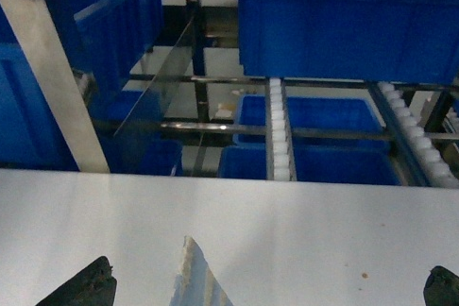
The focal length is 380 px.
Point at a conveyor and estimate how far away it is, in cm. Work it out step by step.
Pixel: (278, 131)
Endpoints: (266, 129), (289, 129)
Size in the image = 289 − 266 = 23 px
True size ≈ 4.0 cm
Depth = focal length × true size / size in the image = 380 × 4.0 / 23 = 66.1 cm
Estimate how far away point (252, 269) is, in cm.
35.4
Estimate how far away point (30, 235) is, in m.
0.383
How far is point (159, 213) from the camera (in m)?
0.398
